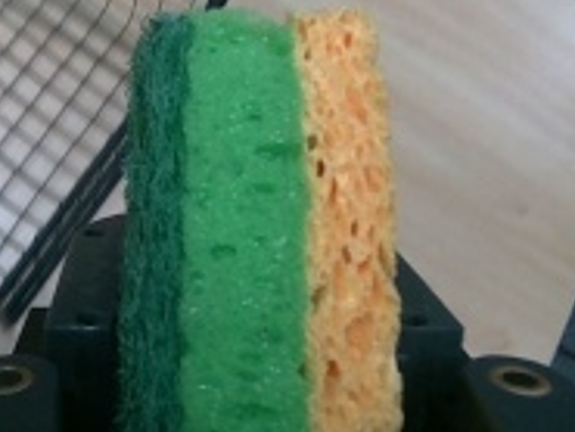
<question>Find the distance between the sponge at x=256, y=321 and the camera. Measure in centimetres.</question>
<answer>The sponge at x=256, y=321 sits about 6 centimetres away.</answer>
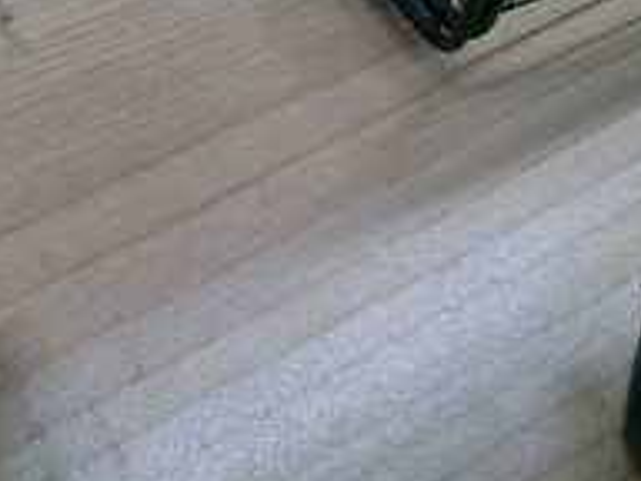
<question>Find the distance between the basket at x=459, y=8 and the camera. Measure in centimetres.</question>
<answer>The basket at x=459, y=8 sits about 12 centimetres away.</answer>
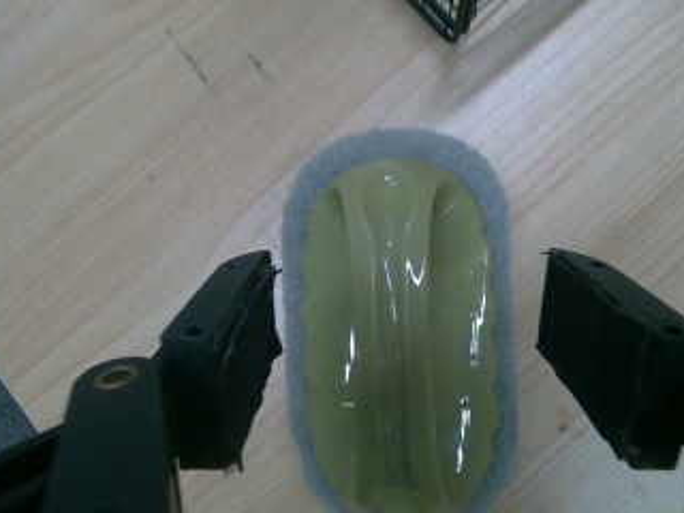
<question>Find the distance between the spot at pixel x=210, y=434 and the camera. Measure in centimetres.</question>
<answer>The spot at pixel x=210, y=434 sits about 7 centimetres away.</answer>
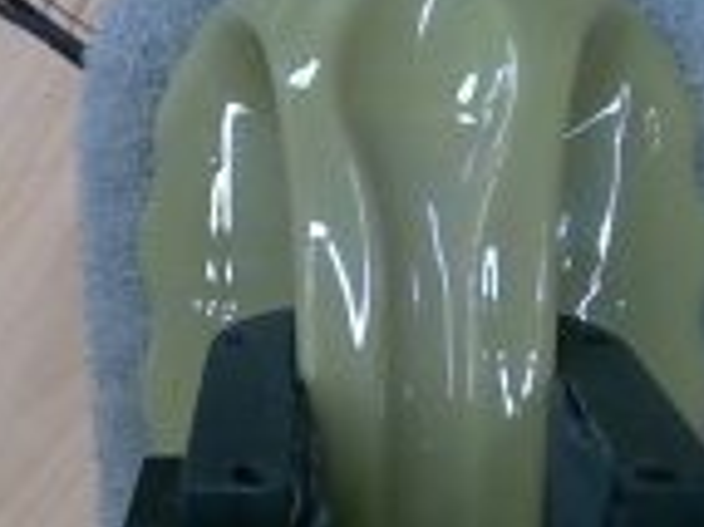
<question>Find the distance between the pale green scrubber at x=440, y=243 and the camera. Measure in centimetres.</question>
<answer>The pale green scrubber at x=440, y=243 sits about 9 centimetres away.</answer>
